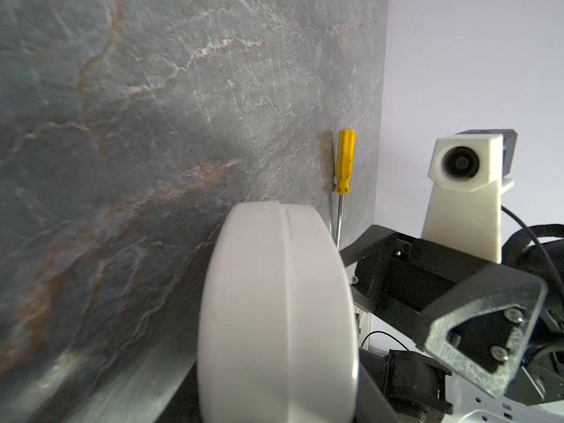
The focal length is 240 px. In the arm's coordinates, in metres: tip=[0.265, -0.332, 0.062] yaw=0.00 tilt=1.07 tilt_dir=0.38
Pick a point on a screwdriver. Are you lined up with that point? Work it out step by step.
Screwdriver: at (346, 134)
Going straight down, the gripper lands at: (192, 319)
Gap right in the picture ≈ 0.198 m
Gap up in the picture ≈ 0.105 m
Picture right, in the arm's axes = (cos(yaw), sin(yaw)) = (cos(0.00), sin(0.00)) = (1.000, 0.000)
Picture up, in the arm's axes = (-sin(yaw), cos(yaw)) = (0.000, 1.000)
Move = gap right · picture right + gap up · picture up = 0.198 · (1.000, 0.000) + 0.105 · (0.000, 1.000) = (0.198, 0.105) m
New position = tip + move = (0.265, -0.332) + (0.198, 0.105) = (0.463, -0.227) m
Distance to move = √(0.198² + 0.105²) = 0.224 m
Lined up (within 0.02 m)? 0.224 ≥ 0.02, so no
